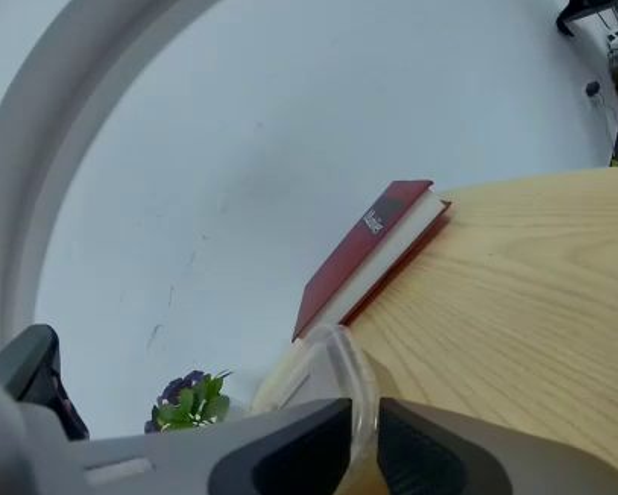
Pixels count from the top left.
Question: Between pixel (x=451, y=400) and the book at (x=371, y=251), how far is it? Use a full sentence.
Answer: A string stretched from the book at (x=371, y=251) to pixel (x=451, y=400) would measure 16.7 centimetres.

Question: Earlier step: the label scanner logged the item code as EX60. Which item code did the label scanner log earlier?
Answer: The label scanner logged the item code EX60.

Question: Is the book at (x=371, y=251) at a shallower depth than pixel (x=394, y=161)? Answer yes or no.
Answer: Yes

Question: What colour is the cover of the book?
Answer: Dark red

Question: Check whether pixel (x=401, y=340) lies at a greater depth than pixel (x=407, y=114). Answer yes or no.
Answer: No

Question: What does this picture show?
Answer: A tilted view from a gripper shows a book on a wooden surface, a clear plastic object between the gripper's fingers, and a leafy plant near a pale wall.

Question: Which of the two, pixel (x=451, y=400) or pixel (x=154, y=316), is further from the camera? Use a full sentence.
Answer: For pixel (x=451, y=400) versus pixel (x=154, y=316), the deeper object is pixel (x=154, y=316).

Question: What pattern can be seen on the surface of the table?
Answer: It has a wavy wood-grain pattern.

